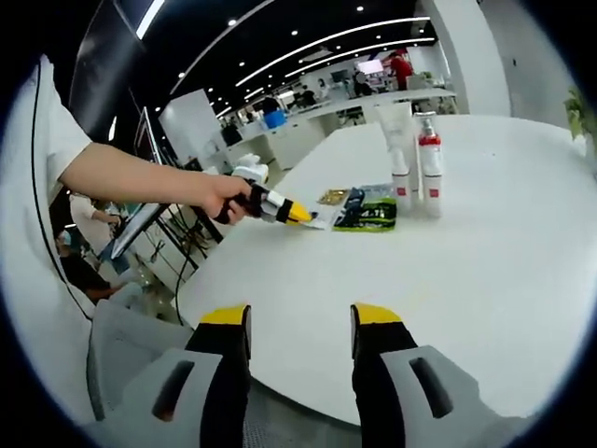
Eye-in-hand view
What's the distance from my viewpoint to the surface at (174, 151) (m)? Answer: 4.035 metres.
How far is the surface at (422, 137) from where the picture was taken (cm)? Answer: 23.7 centimetres or so.
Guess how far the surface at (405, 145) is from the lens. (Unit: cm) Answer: 25.8 centimetres or so.
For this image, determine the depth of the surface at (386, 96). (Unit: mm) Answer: The surface at (386, 96) sits about 2186 millimetres away.
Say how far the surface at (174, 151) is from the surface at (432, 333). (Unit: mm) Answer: Best guess: 5434 millimetres.
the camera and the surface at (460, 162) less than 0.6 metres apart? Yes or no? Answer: Yes.
